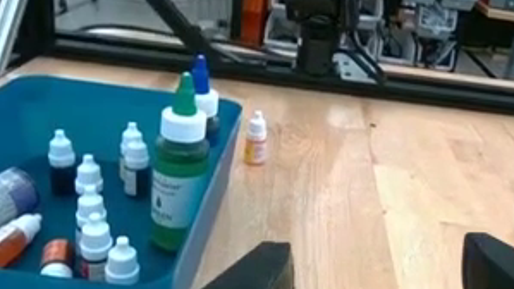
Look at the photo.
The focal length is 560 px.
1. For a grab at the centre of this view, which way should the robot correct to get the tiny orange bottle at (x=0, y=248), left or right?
Left
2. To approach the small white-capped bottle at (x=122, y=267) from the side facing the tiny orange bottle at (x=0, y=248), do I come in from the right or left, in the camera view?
Left
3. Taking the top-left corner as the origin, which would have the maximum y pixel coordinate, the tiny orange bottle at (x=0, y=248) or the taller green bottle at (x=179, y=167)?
The tiny orange bottle
